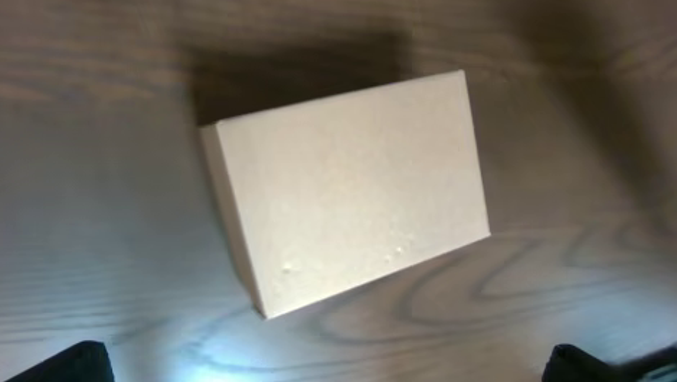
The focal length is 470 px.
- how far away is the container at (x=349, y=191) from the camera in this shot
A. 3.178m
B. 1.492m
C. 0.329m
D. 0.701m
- C
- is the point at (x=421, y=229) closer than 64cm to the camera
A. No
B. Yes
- B
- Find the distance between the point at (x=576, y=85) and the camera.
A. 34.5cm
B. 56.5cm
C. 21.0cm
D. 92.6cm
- B
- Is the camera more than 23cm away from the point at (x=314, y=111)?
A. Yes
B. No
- A
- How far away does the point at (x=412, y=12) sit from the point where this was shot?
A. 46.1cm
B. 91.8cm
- A
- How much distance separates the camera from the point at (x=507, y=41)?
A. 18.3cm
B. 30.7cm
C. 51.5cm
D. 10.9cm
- C
